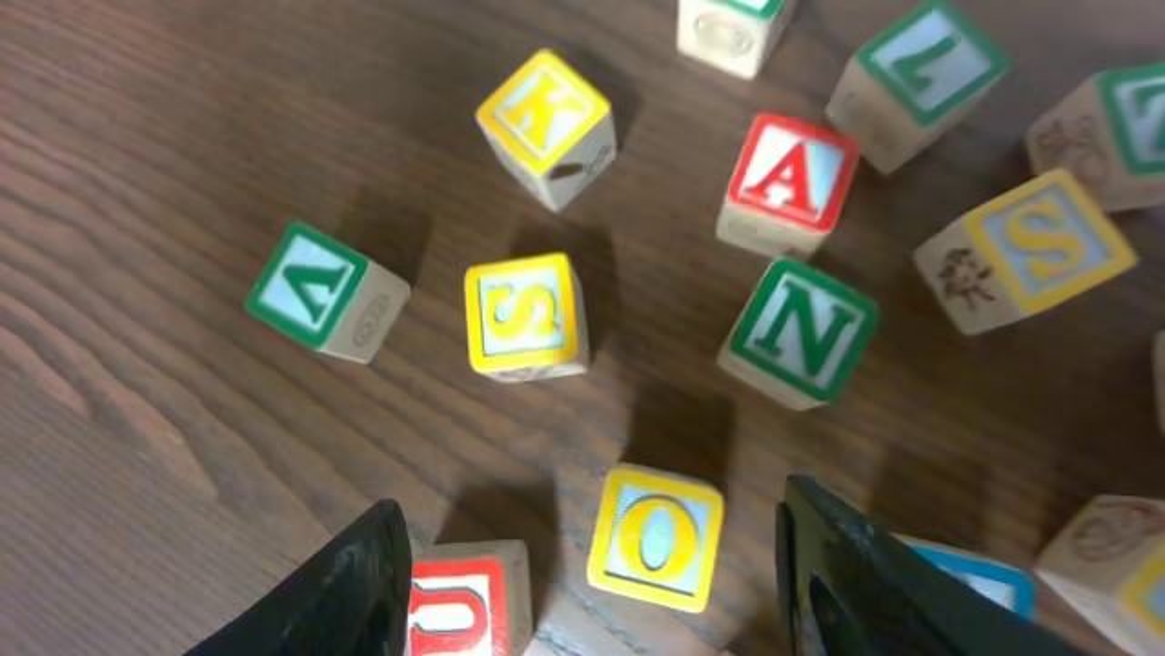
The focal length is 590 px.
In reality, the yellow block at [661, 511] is 1.2 inches wide.
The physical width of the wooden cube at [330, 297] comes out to 1.6 inches.
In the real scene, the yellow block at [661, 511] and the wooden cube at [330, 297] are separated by 4.3 inches, point to point.
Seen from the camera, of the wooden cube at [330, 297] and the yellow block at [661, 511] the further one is the wooden cube.
